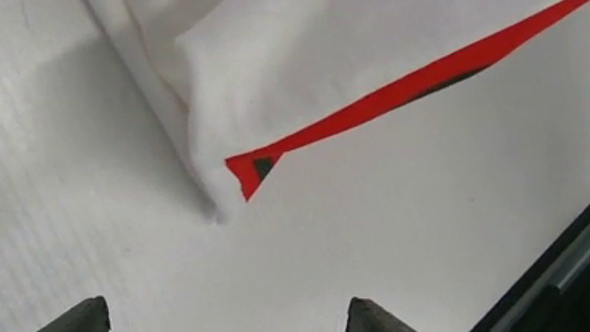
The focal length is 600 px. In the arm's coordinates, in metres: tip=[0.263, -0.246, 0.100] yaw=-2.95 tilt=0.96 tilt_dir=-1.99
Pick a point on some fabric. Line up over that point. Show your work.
Fabric: at (278, 6)
Where the gripper would land: (76, 261)
Offset right in the image ~ 0.037 m
Offset up in the image ~ 0.081 m
Image right, in the arm's axes = (cos(yaw), sin(yaw)) = (cos(-2.95), sin(-2.95)) = (-0.982, -0.190)
Image up, in the arm's axes = (-sin(yaw), cos(yaw)) = (0.190, -0.982)
Move = offset right * image right + offset up * image up = 0.037 * (-0.982, -0.190) + 0.081 * (0.190, -0.982) = (-0.021, -0.087) m
Target = tip + move = (0.263, -0.246) + (-0.021, -0.087) = (0.242, -0.333) m
Length of the move = sqrt((-0.021)**2 + (-0.087)**2) = 0.089 m
Lined up before the move (within 0.02 m)? 0.089 >= 0.02, so no
